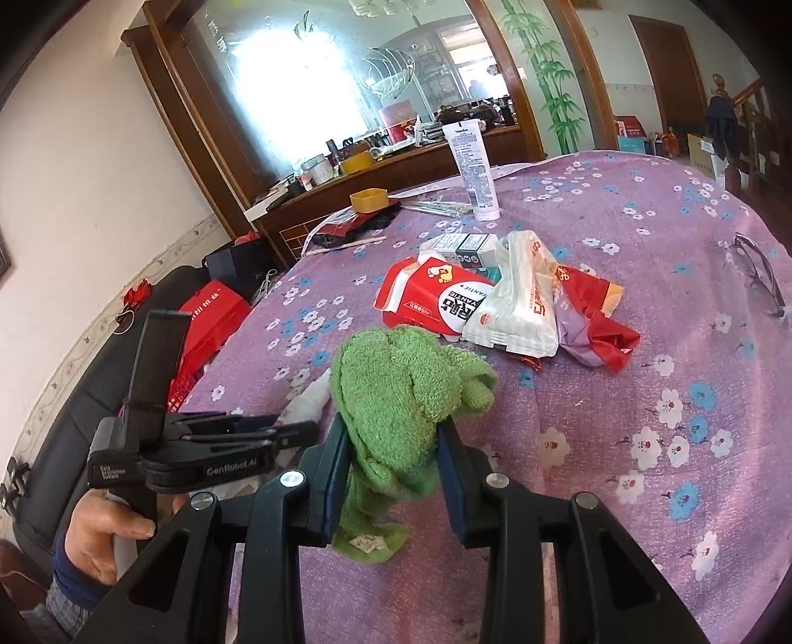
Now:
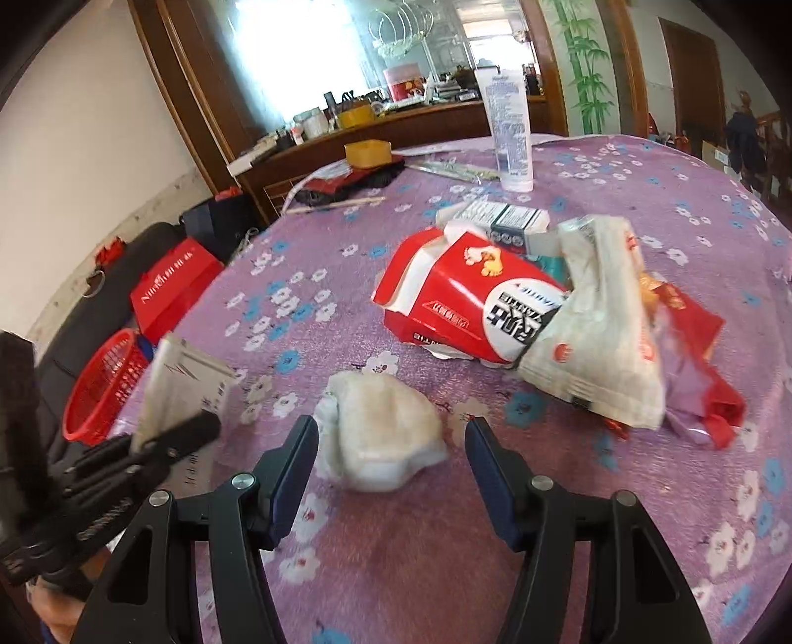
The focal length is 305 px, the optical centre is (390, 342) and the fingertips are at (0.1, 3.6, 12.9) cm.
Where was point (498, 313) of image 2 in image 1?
[447, 303]
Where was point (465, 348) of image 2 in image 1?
[431, 328]
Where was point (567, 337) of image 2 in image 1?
[488, 309]
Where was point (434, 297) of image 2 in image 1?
[410, 299]
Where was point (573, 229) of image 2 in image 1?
[501, 244]
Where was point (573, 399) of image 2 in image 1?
[495, 345]
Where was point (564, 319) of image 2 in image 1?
[489, 300]
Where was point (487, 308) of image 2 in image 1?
[440, 301]
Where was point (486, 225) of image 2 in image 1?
[451, 251]
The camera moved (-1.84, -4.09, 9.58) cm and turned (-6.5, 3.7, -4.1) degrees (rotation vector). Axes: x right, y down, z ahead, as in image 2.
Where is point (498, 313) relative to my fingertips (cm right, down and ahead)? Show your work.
In image 1: (447, 303)
Lens distortion: small
With the camera's turn undone = (447, 303) rotated by (6.5, -3.7, 4.1) degrees = (432, 271)
Shift in x = 432 - 498 = -66 px
Pixels from centre = 432 - 390 = 42 px
Depth = (focal length × move right - pixels from centre × move ahead) / shift = (305 × (-1.84) - 42 × 9.58) / (-66) = (-561.2 - 402.36) / (-66) = -963.56 / (-66) = 14.6 cm
Right of the camera ≈ 5.4 cm
Down from the camera ≈ -1.5 cm
From the fingertips = (right, down, depth) - fingertips = (5.4, -1.5, 14.6) - (0.1, 3.6, 12.9) = (5.3, -5.1, 1.7) cm
Between the fingers? no
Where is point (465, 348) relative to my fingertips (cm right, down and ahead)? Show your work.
In image 1: (431, 328)
Lens distortion: small
With the camera's turn undone = (431, 328) rotated by (6.5, -3.7, 4.1) degrees = (414, 296)
Shift in y = 296 - 348 = -52 px
Pixels from centre = 296 - 342 = -46 px
Depth = (focal length × move down - pixels from centre × move ahead) / shift = (305 × (-4.09) - (-46) × 9.58) / (-52) = (-1247.45 - (-440.68)) / (-52) = -806.77 / (-52) = 15.5 cm
Right of the camera = (x - centre x) × depth / focal length = (465 - 390) × 15.5 / 305 = 3.8 cm
Down from the camera = (y - centre y) × depth / focal length = (348 - 342) × 15.5 / 305 = 0.3 cm
From the fingertips = (right, down, depth) - fingertips = (3.8, 0.3, 15.5) - (0.1, 3.6, 12.9) = (3.7, -3.3, 2.6) cm
Between the fingers? no
